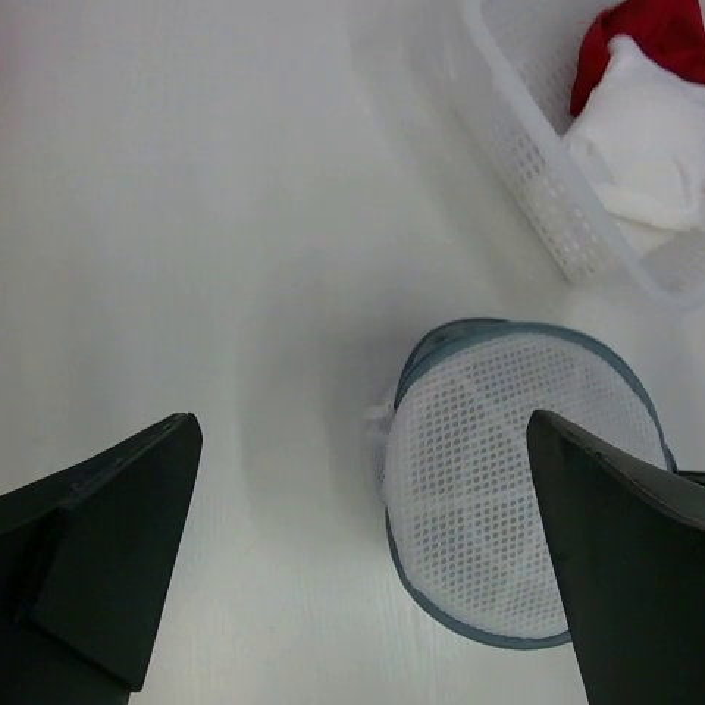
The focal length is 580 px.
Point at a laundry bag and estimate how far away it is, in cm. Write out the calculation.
Position in the image: (448, 458)
Edges: (419, 604), (585, 335)
Size in the image = √((585 - 419)² + (604 - 335)²) = 316 px
Physical size ≈ 15.9 cm
Distance from the camera = focal length · physical size / size in the image = 580 · 15.9 / 316 = 29.2 cm
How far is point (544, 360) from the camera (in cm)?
28.6
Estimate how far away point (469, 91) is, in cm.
43.1
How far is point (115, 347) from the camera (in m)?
0.359
